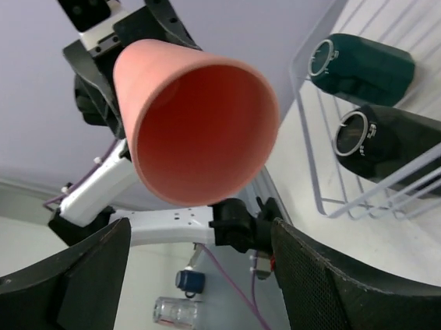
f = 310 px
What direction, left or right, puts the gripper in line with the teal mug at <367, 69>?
Right
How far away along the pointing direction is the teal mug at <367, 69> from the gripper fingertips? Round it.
25 centimeters
